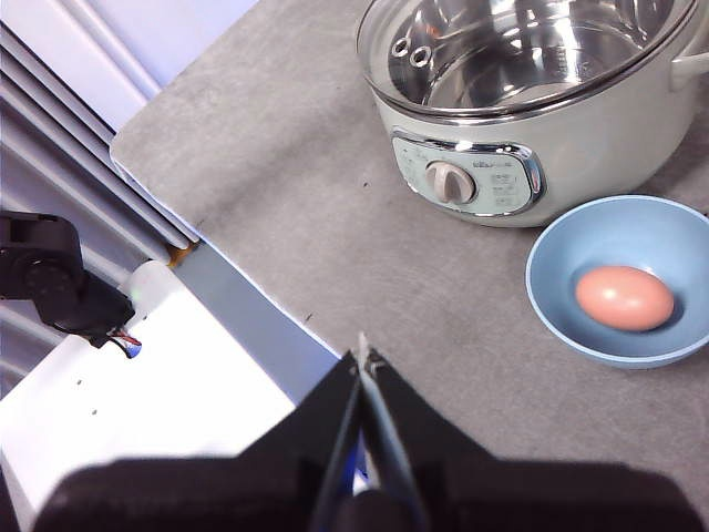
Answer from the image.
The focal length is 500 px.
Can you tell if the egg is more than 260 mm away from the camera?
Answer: Yep.
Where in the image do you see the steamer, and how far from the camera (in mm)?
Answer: x=521, y=166, 329 mm
